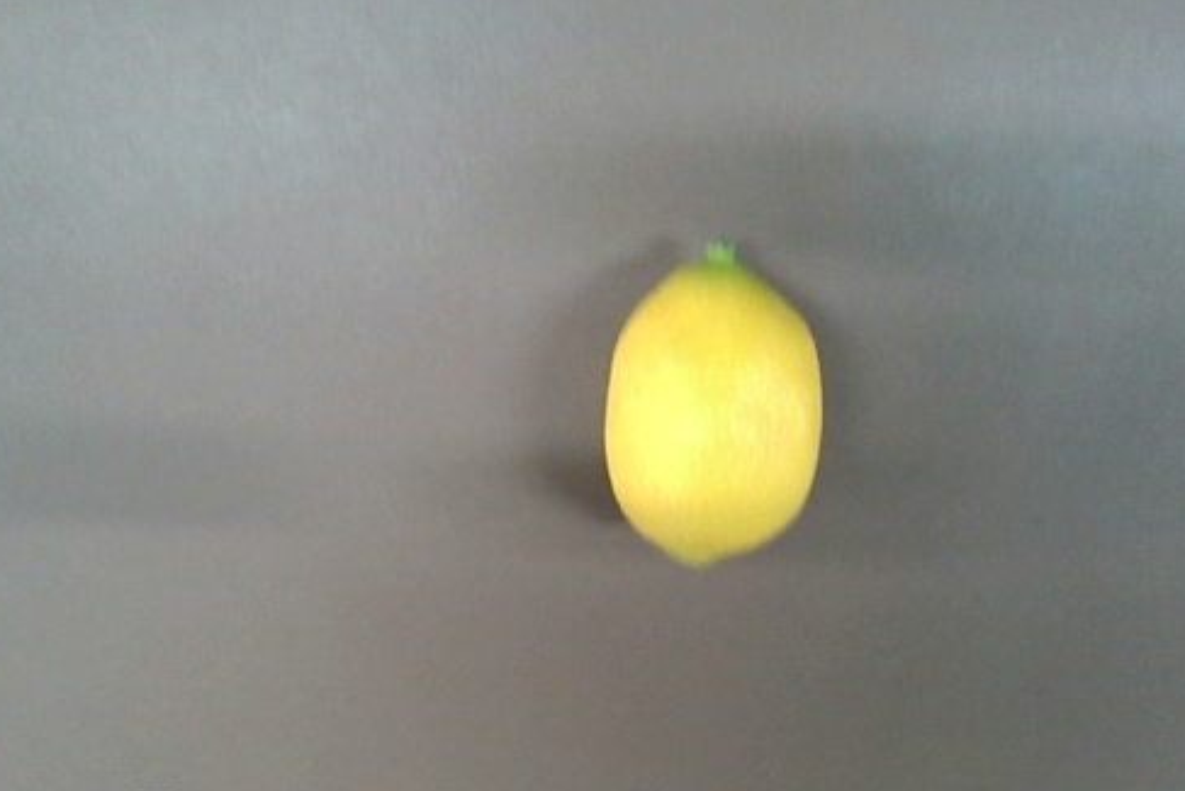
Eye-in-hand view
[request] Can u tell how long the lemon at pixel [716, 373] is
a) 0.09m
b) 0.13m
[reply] a) 0.09m
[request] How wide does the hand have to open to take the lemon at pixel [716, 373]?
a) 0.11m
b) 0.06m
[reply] b) 0.06m
